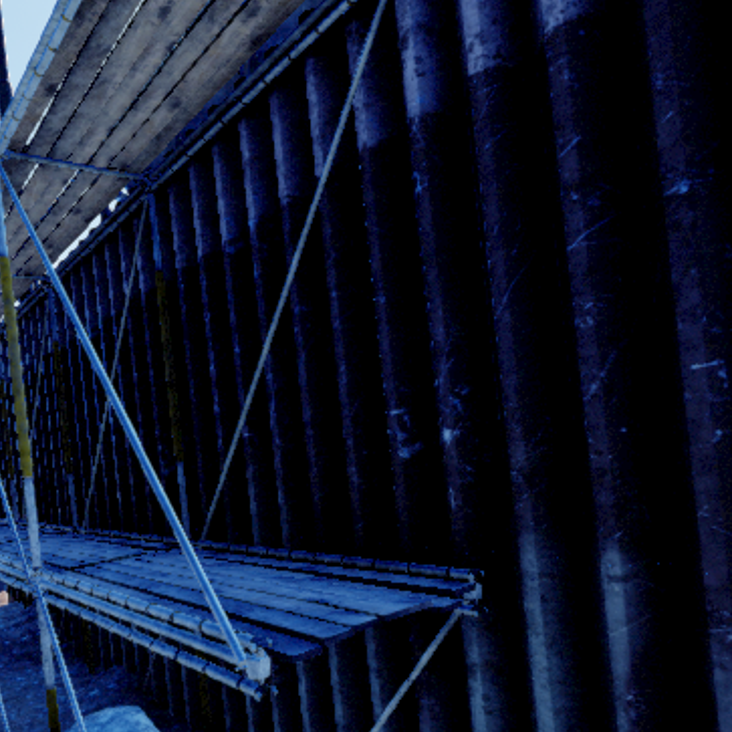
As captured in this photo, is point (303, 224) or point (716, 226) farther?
point (303, 224)

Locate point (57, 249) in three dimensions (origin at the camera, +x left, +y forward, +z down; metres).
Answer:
(4.23, 8.98, -1.53)

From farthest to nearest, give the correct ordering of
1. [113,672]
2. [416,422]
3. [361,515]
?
1. [113,672]
2. [361,515]
3. [416,422]

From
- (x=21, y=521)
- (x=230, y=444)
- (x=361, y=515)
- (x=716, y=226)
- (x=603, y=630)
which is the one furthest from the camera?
(x=21, y=521)

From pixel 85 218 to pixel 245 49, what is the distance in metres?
3.84

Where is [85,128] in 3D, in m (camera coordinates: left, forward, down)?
(2.53, 6.04, -2.08)

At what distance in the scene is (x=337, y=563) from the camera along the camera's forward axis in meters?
5.02

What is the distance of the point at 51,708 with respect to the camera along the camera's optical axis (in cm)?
549

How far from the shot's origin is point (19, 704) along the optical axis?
8.35 meters

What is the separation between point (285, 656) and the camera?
9.09 feet

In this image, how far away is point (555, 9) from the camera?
3.56m

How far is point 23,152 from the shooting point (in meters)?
6.29

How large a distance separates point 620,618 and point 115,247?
746cm

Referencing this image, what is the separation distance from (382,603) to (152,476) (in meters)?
1.43

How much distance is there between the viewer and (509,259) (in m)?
3.77

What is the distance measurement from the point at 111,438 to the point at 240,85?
5.04 m

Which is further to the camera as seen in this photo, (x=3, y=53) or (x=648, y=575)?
(x=3, y=53)

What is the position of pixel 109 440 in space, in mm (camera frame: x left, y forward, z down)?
(3603, 8889, 1095)

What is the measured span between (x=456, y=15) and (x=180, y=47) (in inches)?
84.4

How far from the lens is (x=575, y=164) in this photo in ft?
11.3

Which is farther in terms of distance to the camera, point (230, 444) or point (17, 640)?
point (17, 640)

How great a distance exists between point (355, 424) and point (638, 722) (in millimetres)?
2605

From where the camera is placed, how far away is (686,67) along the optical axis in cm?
309
